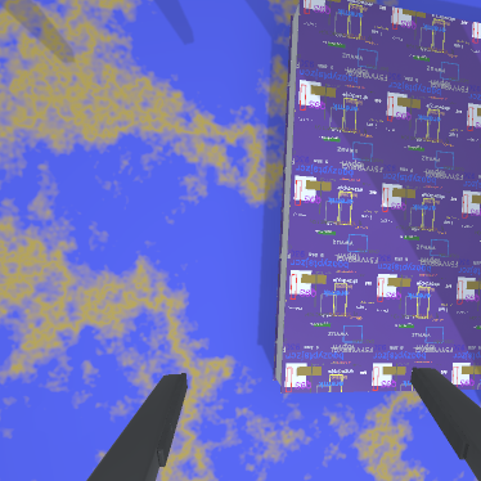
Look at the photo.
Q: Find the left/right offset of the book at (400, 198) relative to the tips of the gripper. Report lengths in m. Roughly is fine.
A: Maybe 0.08m right.
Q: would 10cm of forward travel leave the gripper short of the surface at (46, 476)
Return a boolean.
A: false
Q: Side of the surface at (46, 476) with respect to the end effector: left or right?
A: From what I can see, left.
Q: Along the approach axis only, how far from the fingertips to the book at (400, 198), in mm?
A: Roughly 136mm ahead of the tips.
